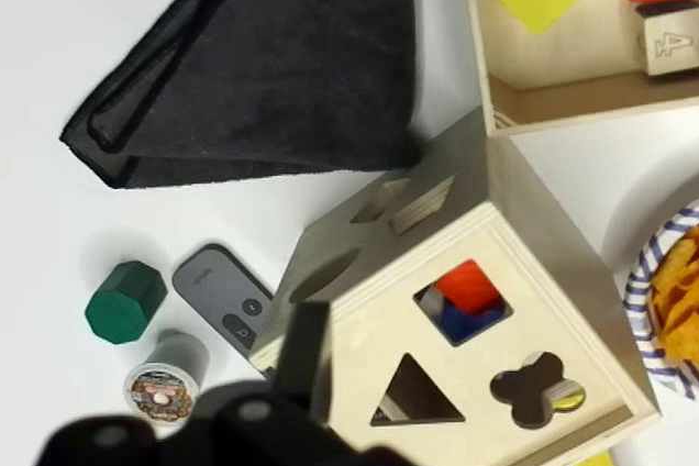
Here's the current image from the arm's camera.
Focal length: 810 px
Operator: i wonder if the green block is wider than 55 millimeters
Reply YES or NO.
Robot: NO
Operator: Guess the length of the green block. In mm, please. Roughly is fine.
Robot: around 53 millimeters
